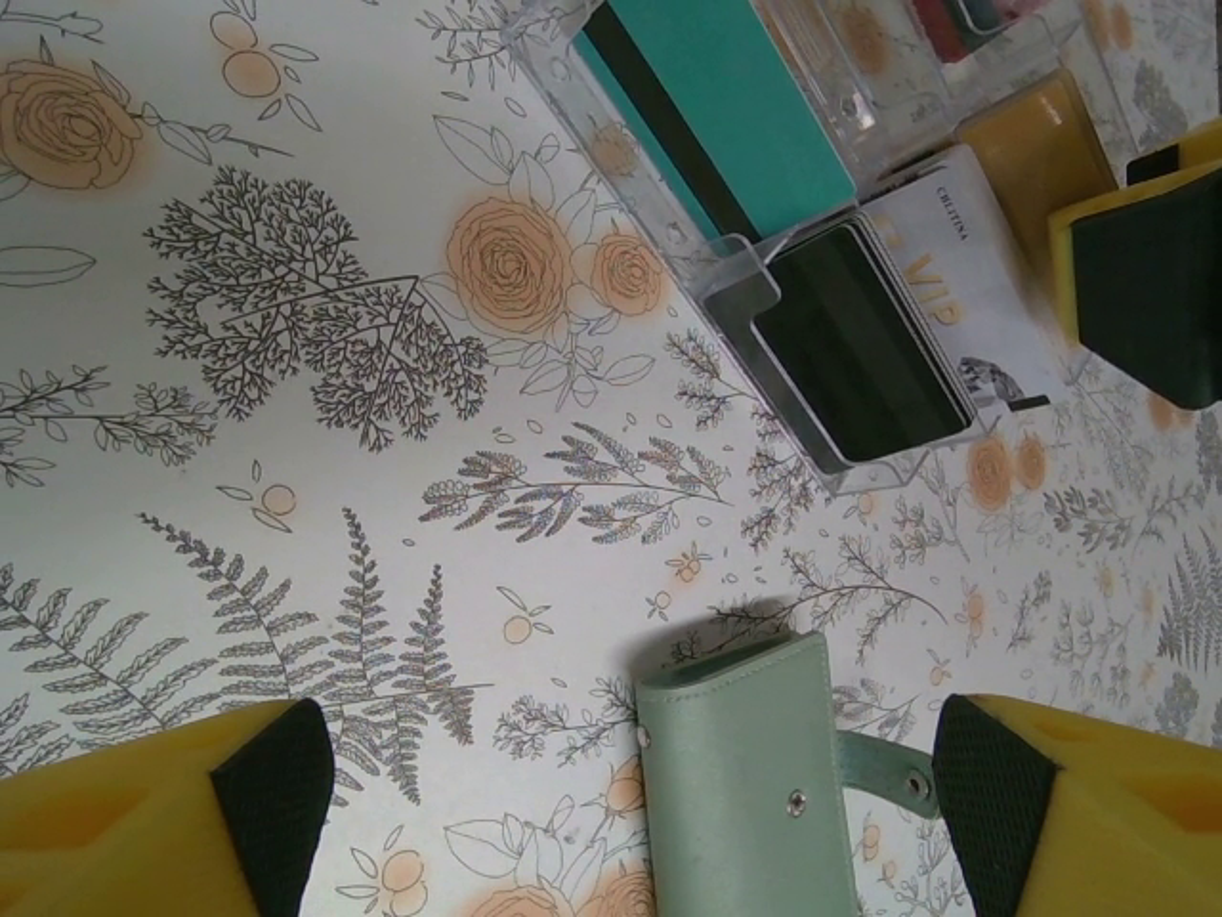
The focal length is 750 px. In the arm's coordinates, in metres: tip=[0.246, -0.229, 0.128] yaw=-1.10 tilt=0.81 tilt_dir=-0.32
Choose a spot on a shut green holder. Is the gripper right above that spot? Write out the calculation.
Shut green holder: pixel (736, 784)
Spot straight below the gripper: (358, 630)
Error right in the image: about 0.108 m
Error up in the image: about -0.054 m
Image right, in the arm's axes = (cos(yaw), sin(yaw)) = (cos(-1.10), sin(-1.10)) = (0.454, -0.891)
Image up, in the arm's axes = (-sin(yaw), cos(yaw)) = (0.891, 0.454)
Move = error right * image right + error up * image up = 0.108 * (0.454, -0.891) + (-0.054) * (0.891, 0.454) = (0.001, -0.121) m
Target = tip + move = (0.246, -0.229) + (0.001, -0.121) = (0.247, -0.350) m
Distance to move = sqrt(0.001^2 + (-0.121)^2) = 0.121 m
Lined up (within 0.02 m)? 0.121 >= 0.02, so no
